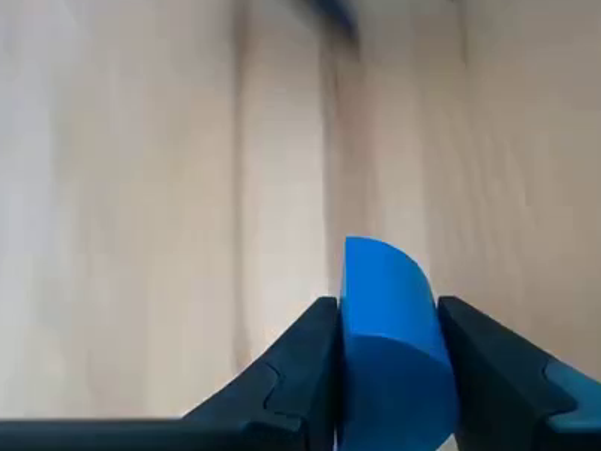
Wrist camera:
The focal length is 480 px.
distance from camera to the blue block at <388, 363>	3.1 inches
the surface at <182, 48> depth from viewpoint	10.7 inches
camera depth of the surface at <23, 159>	11.3 inches
